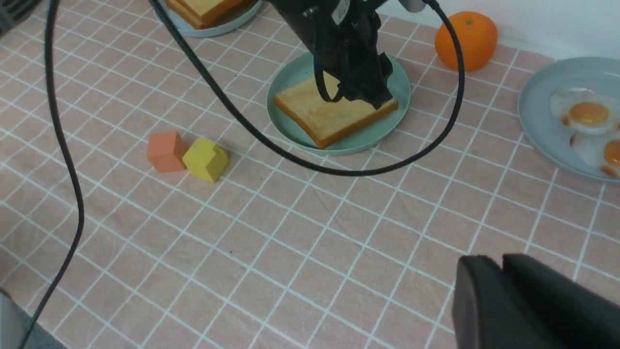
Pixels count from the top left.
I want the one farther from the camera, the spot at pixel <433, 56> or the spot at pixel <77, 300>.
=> The more distant is the spot at pixel <433, 56>.
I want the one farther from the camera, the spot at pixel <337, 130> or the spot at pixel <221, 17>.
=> The more distant is the spot at pixel <221, 17>.
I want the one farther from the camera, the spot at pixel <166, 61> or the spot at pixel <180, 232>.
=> The more distant is the spot at pixel <166, 61>.
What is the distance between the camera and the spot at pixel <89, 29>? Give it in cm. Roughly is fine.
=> Approximately 76 centimetres.
